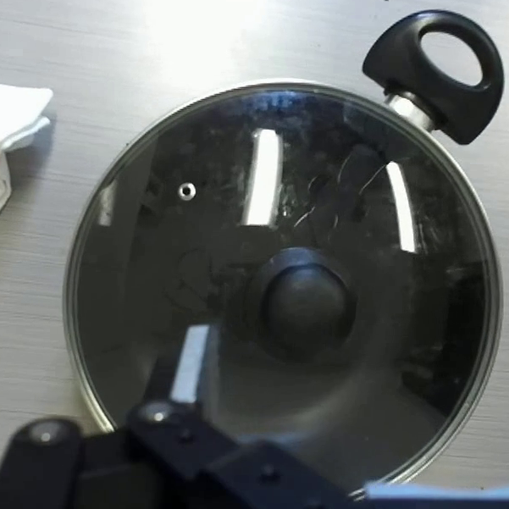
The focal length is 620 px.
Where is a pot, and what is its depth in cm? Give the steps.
Location: (284, 225)
Endpoints: (72, 248), (494, 251)
Size in the image = √((494 − 72)² + (251 − 248)²) = 422 px
Physical size ≈ 23.5 cm
Distance = focal length × physical size ÷ size in the image = 620 × 23.5 ÷ 422 = 34.5 cm
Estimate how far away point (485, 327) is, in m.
0.360
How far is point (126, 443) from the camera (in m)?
0.113
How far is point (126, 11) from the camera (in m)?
0.438
